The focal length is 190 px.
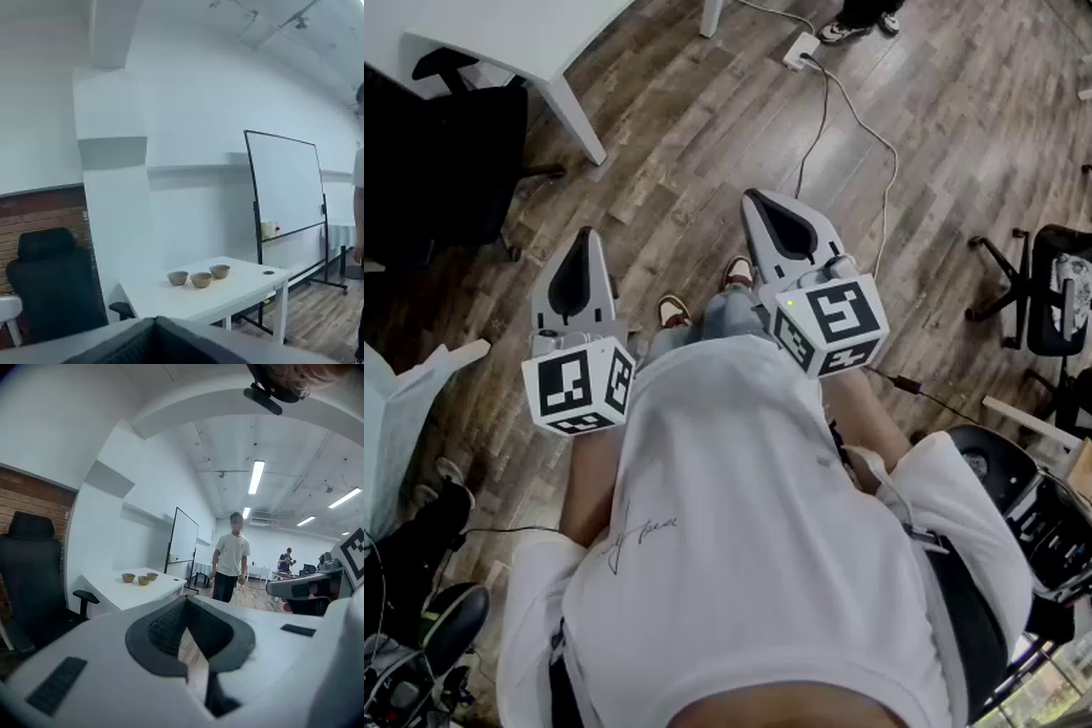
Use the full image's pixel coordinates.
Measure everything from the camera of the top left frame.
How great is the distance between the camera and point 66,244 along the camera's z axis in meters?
0.946

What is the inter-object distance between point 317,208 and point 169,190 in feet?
5.187

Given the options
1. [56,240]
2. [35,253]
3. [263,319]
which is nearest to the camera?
[35,253]

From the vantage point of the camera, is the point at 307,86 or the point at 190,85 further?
the point at 307,86

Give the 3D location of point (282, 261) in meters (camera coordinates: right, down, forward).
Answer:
(1.141, 0.822, 1.851)

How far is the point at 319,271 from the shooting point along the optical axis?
7.190ft

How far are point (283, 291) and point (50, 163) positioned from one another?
1508mm

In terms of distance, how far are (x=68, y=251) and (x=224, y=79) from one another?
195.0 cm

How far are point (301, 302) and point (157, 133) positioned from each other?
2160mm

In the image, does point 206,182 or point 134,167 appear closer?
point 134,167

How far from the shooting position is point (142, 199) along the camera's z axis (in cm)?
114.6

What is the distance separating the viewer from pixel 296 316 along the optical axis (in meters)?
1.373

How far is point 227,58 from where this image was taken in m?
1.880

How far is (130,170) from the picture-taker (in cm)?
115.2

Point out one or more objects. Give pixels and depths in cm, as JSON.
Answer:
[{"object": "white counter", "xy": [239, 292], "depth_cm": 69.5}]

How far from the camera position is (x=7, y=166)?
0.872 metres

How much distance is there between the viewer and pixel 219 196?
63.59 inches

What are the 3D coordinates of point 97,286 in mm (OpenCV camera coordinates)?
(-522, 636, 962)
